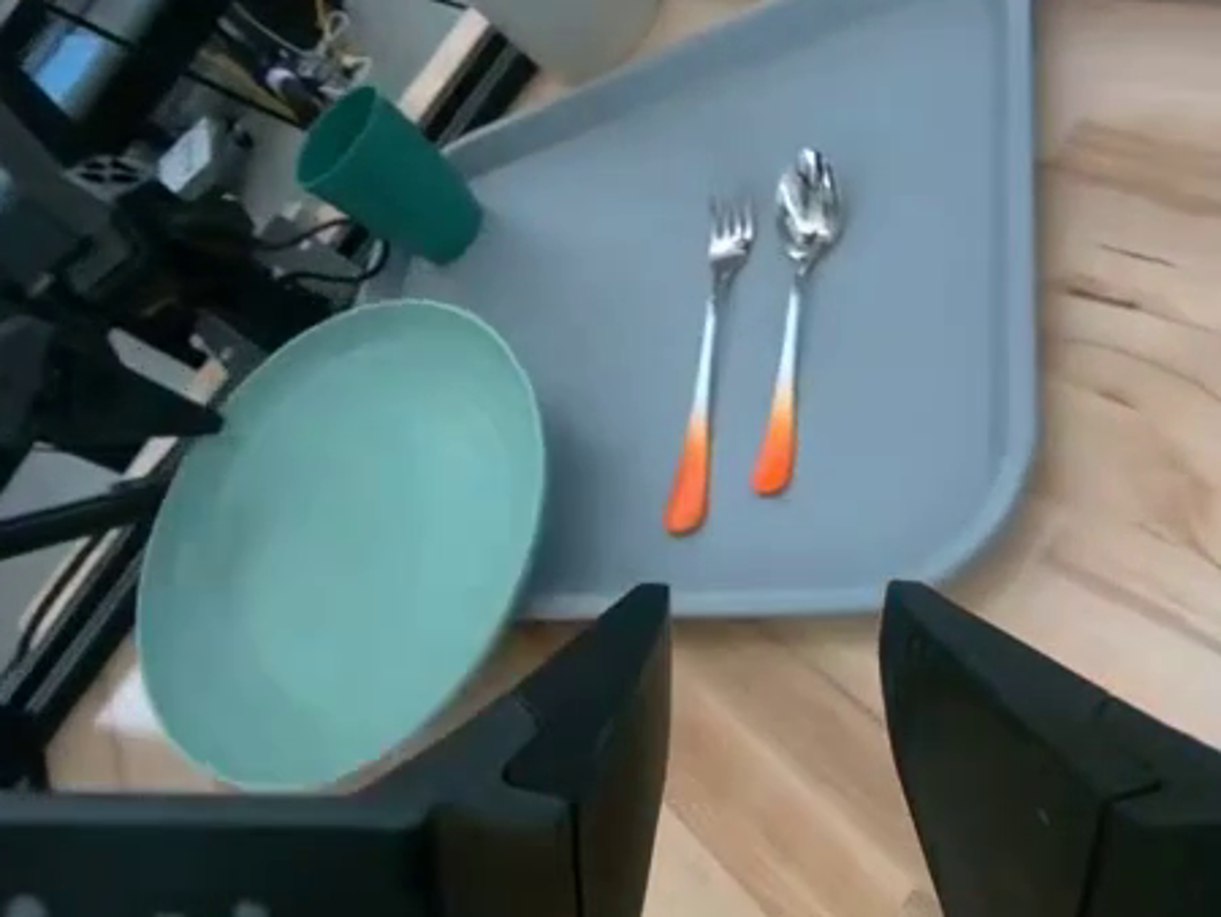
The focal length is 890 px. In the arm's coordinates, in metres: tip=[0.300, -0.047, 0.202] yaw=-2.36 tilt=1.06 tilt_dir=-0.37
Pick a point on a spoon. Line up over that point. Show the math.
Spoon: at (807, 199)
Spot straight below the gripper: (1152, 852)
Offset right in the image ≈ -0.075 m
Offset up in the image ≈ 0.296 m
Image right, in the arm's axes = (cos(yaw), sin(yaw)) = (cos(-2.36), sin(-2.36)) = (-0.710, -0.704)
Image up, in the arm's axes = (-sin(yaw), cos(yaw)) = (0.704, -0.710)
Move = offset right · image right + offset up · image up = -0.075 · (-0.710, -0.704) + 0.296 · (0.704, -0.710) = (0.262, -0.157) m
Target = tip + move = (0.300, -0.047) + (0.262, -0.157) = (0.562, -0.204) m
Length of the move = √(0.262² + (-0.157)²) = 0.305 m
Lined up before moving (within 0.02 m)? 0.305 ≥ 0.02, so no
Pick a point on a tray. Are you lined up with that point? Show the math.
Tray: at (875, 69)
Spot straight below the gripper: (1152, 852)
Offset right in the image ≈ -0.036 m
Offset up in the image ≈ 0.384 m
Image right, in the arm's axes = (cos(yaw), sin(yaw)) = (cos(-2.36), sin(-2.36)) = (-0.710, -0.704)
Image up, in the arm's axes = (-sin(yaw), cos(yaw)) = (0.704, -0.710)
Move = offset right · image right + offset up · image up = -0.036 · (-0.710, -0.704) + 0.384 · (0.704, -0.710) = (0.296, -0.247) m
Target = tip + move = (0.300, -0.047) + (0.296, -0.247) = (0.596, -0.294) m
Length of the move = √(0.296² + (-0.247)²) = 0.386 m
Lined up (within 0.02 m)? 0.386 ≥ 0.02, so no
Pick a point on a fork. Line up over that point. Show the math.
Fork: at (733, 218)
Spot straight below the gripper: (1152, 852)
Offset right in the image ≈ -0.124 m
Offset up in the image ≈ 0.323 m
Image right, in the arm's axes = (cos(yaw), sin(yaw)) = (cos(-2.36), sin(-2.36)) = (-0.710, -0.704)
Image up, in the arm's axes = (-sin(yaw), cos(yaw)) = (0.704, -0.710)
Move = offset right · image right + offset up · image up = -0.124 · (-0.710, -0.704) + 0.323 · (0.704, -0.710) = (0.315, -0.142) m
Target = tip + move = (0.300, -0.047) + (0.315, -0.142) = (0.615, -0.189) m
Length of the move = √(0.315² + (-0.142)²) = 0.346 m
Lined up before moving (within 0.02 m)? 0.346 ≥ 0.02, so no
